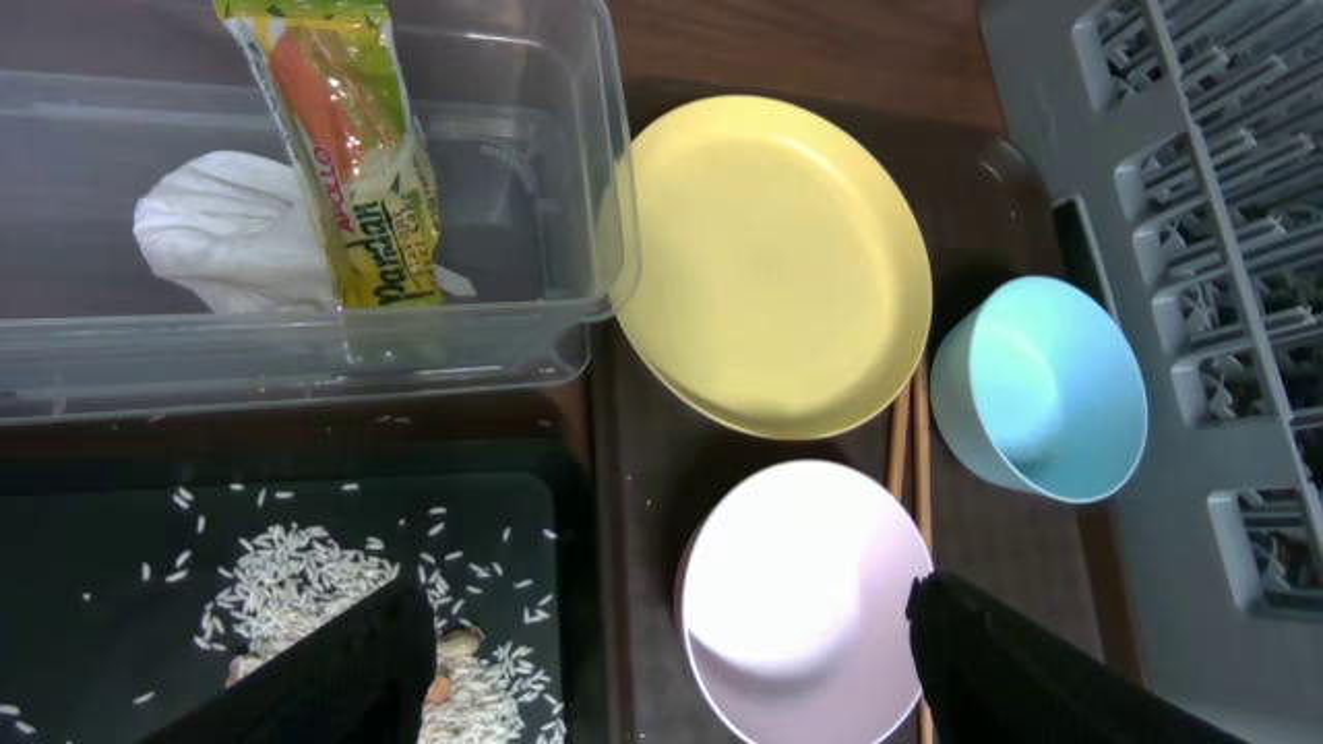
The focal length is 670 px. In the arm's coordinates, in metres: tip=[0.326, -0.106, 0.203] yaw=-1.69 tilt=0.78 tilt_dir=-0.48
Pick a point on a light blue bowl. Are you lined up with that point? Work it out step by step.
Light blue bowl: at (1040, 401)
Spot straight below the gripper: (500, 573)
Offset right in the image ≈ 0.301 m
Offset up in the image ≈ 0.096 m
Image right, in the arm's axes = (cos(yaw), sin(yaw)) = (cos(-1.69), sin(-1.69)) = (-0.119, -0.993)
Image up, in the arm's axes = (-sin(yaw), cos(yaw)) = (0.993, -0.119)
Move = offset right × image right + offset up × image up = 0.301 × (-0.119, -0.993) + 0.096 × (0.993, -0.119) = (0.060, -0.310) m
Target = tip + move = (0.326, -0.106) + (0.060, -0.310) = (0.386, -0.416) m
Length of the move = √(0.060² + (-0.310)²) = 0.316 m
Lined up (within 0.02 m)? 0.316 ≥ 0.02, so no
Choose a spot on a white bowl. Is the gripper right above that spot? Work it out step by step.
White bowl: at (807, 556)
Spot straight below the gripper: (500, 573)
Offset right in the image ≈ 0.141 m
Offset up in the image ≈ 0.008 m
Image right, in the arm's axes = (cos(yaw), sin(yaw)) = (cos(-1.69), sin(-1.69)) = (-0.119, -0.993)
Image up, in the arm's axes = (-sin(yaw), cos(yaw)) = (0.993, -0.119)
Move = offset right × image right + offset up × image up = 0.141 × (-0.119, -0.993) + 0.008 × (0.993, -0.119) = (-0.009, -0.141) m
Target = tip + move = (0.326, -0.106) + (-0.009, -0.141) = (0.317, -0.247) m
Length of the move = √((-0.009)² + (-0.141)²) = 0.141 m
Lined up (within 0.02 m)? 0.141 ≥ 0.02, so no
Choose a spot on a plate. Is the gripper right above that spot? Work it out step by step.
Plate: at (778, 311)
Spot straight below the gripper: (500, 573)
Offset right in the image ≈ 0.132 m
Offset up in the image ≈ 0.132 m
Image right, in the arm's axes = (cos(yaw), sin(yaw)) = (cos(-1.69), sin(-1.69)) = (-0.119, -0.993)
Image up, in the arm's axes = (-sin(yaw), cos(yaw)) = (0.993, -0.119)
Move = offset right × image right + offset up × image up = 0.132 × (-0.119, -0.993) + 0.132 × (0.993, -0.119) = (0.115, -0.147) m
Target = tip + move = (0.326, -0.106) + (0.115, -0.147) = (0.441, -0.253) m
Length of the move = √(0.115² + (-0.147)²) = 0.187 m
Lined up (within 0.02 m)? 0.187 ≥ 0.02, so no
